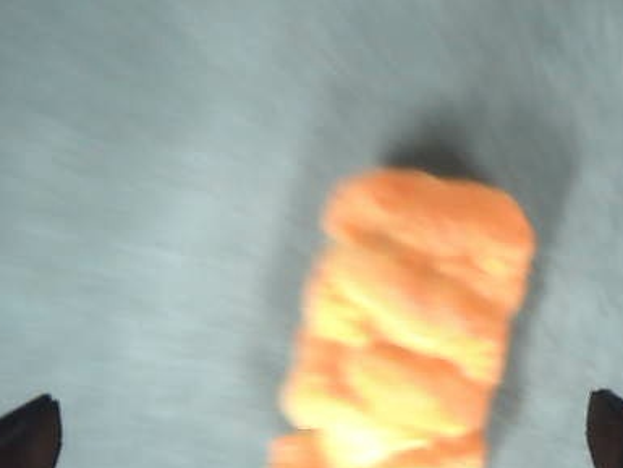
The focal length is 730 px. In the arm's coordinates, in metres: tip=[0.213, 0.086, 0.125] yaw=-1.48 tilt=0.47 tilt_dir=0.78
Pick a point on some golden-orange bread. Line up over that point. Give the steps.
Golden-orange bread: at (413, 295)
Going straight down, the gripper lands at: (406, 352)
Error right in the image ≈ 0.002 m
Error up in the image ≈ 0.015 m
Image right, in the arm's axes = (cos(yaw), sin(yaw)) = (cos(-1.48), sin(-1.48)) = (0.091, -0.996)
Image up, in the arm's axes = (-sin(yaw), cos(yaw)) = (0.996, 0.091)
Move = error right × image right + error up × image up = 0.002 × (0.091, -0.996) + 0.015 × (0.996, 0.091) = (0.015, -0.001) m
Goal = tip + move = (0.213, 0.086) + (0.015, -0.001) = (0.228, 0.085) m
Distance to move = √(0.015² + (-0.001)²) = 0.015 m
Already lined up (within 0.02 m)? 0.015 < 0.02, so yes
